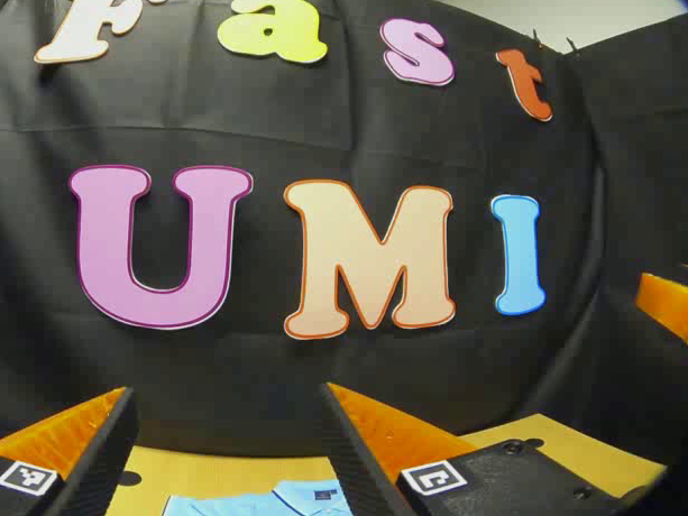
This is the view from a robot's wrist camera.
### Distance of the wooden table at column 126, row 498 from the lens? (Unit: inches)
About 14.6 inches from the camera.

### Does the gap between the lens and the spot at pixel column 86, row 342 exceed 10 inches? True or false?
true

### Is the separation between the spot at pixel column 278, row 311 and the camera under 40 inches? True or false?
true

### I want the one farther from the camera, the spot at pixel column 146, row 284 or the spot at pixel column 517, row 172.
Farther: the spot at pixel column 517, row 172

